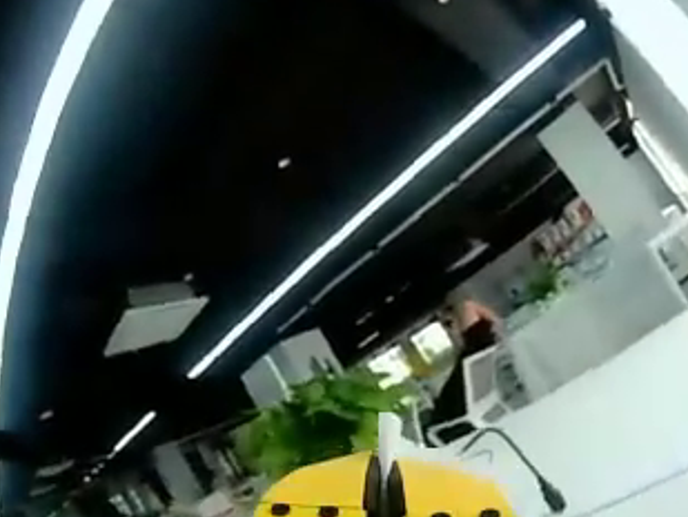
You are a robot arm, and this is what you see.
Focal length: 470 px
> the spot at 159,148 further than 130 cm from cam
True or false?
True
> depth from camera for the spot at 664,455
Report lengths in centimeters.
35.1 cm
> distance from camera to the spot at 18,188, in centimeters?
197.0 cm
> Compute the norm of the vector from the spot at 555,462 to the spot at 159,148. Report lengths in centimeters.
271.0 cm
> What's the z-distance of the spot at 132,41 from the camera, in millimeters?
1949 mm
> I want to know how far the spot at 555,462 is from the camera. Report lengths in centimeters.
54.5 cm
